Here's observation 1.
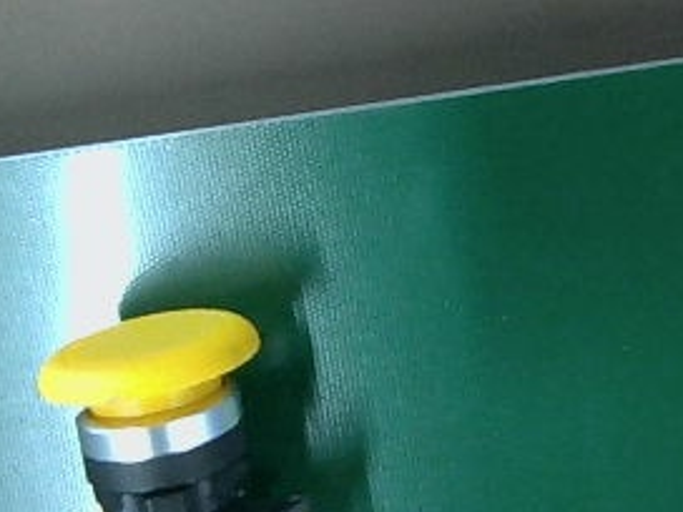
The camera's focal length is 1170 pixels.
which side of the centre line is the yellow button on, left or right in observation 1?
left

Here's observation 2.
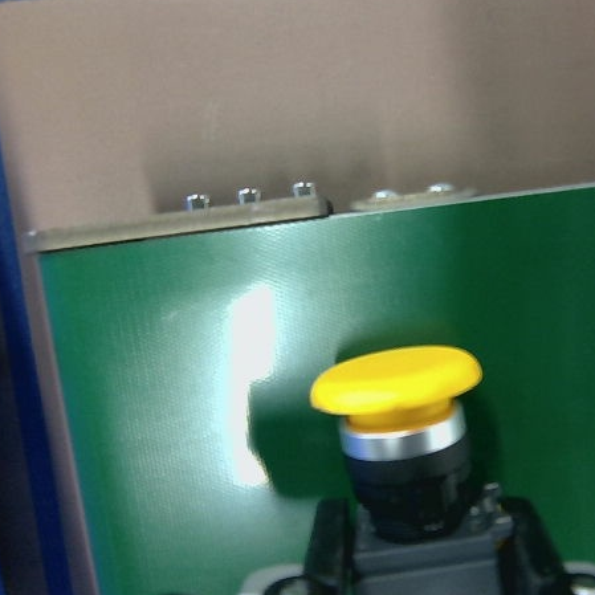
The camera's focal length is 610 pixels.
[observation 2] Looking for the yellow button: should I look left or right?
right

